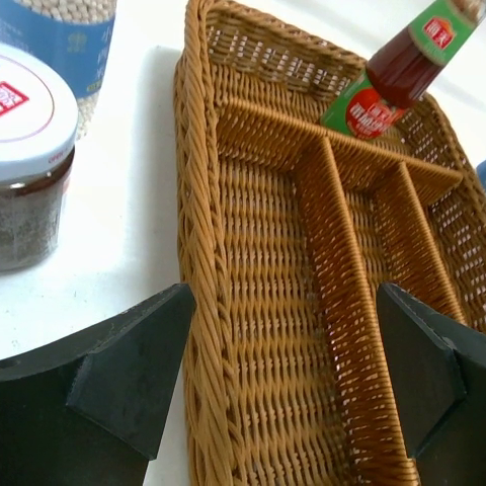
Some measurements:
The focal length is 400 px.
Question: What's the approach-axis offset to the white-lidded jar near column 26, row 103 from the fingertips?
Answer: approximately 55 mm

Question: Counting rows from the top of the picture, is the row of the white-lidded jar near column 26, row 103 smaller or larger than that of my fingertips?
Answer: smaller

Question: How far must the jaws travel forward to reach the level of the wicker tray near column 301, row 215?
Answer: approximately 141 mm

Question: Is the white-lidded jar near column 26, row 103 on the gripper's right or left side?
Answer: left

